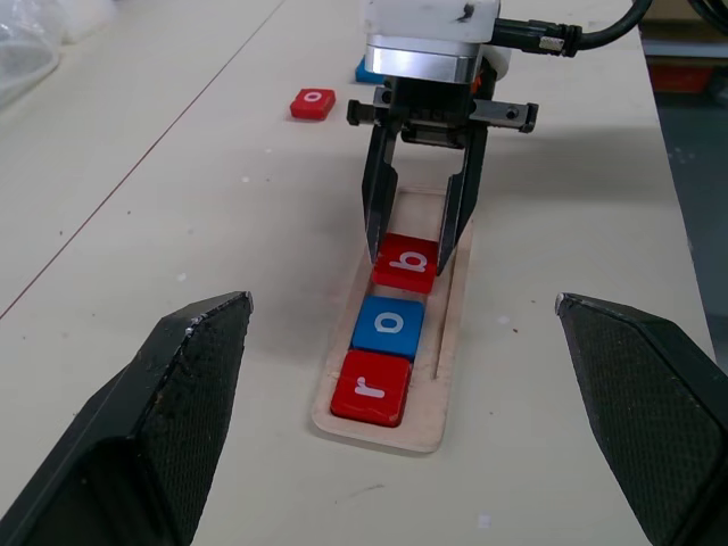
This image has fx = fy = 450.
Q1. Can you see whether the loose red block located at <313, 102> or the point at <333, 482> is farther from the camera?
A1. The loose red block located at <313, 102>.

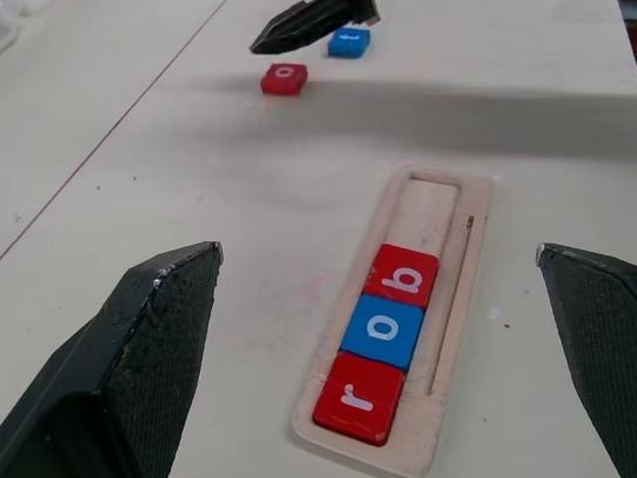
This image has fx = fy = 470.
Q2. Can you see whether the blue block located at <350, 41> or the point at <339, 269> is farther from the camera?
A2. The blue block located at <350, 41>.

